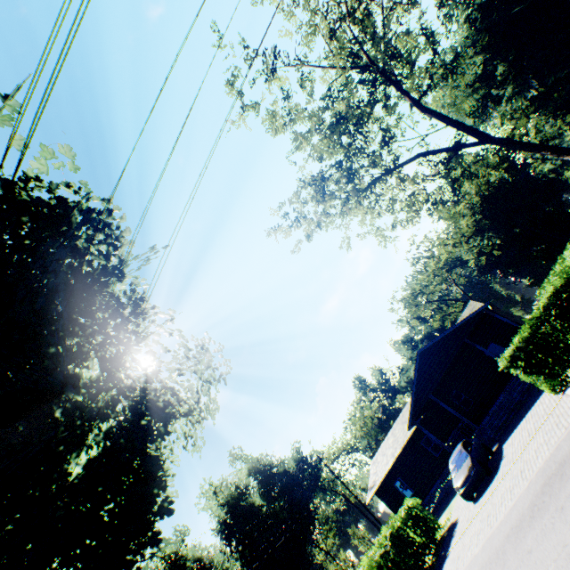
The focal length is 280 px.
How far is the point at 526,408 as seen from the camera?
52.7 ft

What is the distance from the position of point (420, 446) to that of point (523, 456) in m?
17.1

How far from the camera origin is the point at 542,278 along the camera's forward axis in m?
69.6

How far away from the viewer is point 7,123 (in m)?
8.51

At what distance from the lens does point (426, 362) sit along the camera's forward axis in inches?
874

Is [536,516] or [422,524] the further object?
[422,524]

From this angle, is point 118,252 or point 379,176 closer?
point 118,252

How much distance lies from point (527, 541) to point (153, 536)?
1104cm

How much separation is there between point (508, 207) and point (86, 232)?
57363 mm

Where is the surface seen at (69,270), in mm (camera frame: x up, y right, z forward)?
(474, -6962, 9188)

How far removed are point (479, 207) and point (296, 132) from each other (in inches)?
1666

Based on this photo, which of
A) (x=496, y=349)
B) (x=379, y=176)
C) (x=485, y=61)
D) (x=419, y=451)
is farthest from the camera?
(x=485, y=61)

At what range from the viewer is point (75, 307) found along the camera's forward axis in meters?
9.27

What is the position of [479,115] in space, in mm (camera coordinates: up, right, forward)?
(27961, 32071, 46969)

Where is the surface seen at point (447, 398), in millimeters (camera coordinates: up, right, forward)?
(-10048, 14383, 25219)

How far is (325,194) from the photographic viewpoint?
2214cm

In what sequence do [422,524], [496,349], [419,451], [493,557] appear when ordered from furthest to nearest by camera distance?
[419,451] > [496,349] > [422,524] > [493,557]

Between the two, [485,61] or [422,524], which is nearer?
[422,524]

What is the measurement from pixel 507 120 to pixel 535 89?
10404 mm

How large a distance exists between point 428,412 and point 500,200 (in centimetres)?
3626

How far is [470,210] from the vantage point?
44.4 meters

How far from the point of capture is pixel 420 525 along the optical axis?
16.0 m

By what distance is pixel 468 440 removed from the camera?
17.3m
